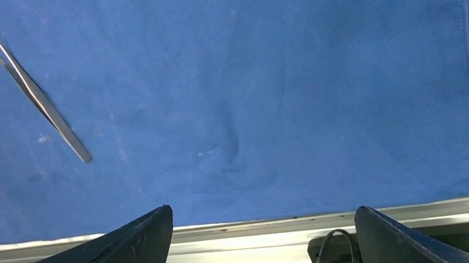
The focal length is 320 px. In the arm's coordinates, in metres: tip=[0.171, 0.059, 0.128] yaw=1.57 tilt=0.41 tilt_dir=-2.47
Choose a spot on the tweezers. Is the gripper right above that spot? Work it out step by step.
Tweezers: at (26, 83)
Going straight down, the gripper lands at: (304, 119)
Error right in the image ~ -0.246 m
Error up in the image ~ 0.014 m
Image right, in the arm's axes = (cos(yaw), sin(yaw)) = (cos(1.57), sin(1.57)) = (0.001, 1.000)
Image up, in the arm's axes = (-sin(yaw), cos(yaw)) = (-1.000, 0.001)
Move = error right * image right + error up * image up = -0.246 * (0.001, 1.000) + 0.014 * (-1.000, 0.001) = (-0.014, -0.246) m
Goal = tip + move = (0.171, 0.059) + (-0.014, -0.246) = (0.157, -0.187) m
Length of the move = sqrt((-0.014)**2 + (-0.246)**2) = 0.246 m
Lined up (within 0.02 m)? 0.246 >= 0.02, so no
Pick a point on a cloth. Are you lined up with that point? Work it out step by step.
Cloth: at (224, 97)
Going straight down, the gripper lands at: (304, 119)
Error right in the image ~ -0.062 m
Error up in the image ~ 0.013 m
Image right, in the arm's axes = (cos(yaw), sin(yaw)) = (cos(1.57), sin(1.57)) = (0.001, 1.000)
Image up, in the arm's axes = (-sin(yaw), cos(yaw)) = (-1.000, 0.001)
Move = error right * image right + error up * image up = -0.062 * (0.001, 1.000) + 0.013 * (-1.000, 0.001) = (-0.013, -0.062) m
Goal = tip + move = (0.171, 0.059) + (-0.013, -0.062) = (0.158, -0.003) m
Length of the move = sqrt((-0.013)**2 + (-0.062)**2) = 0.063 m
Lined up (within 0.02 m)? 0.063 >= 0.02, so no
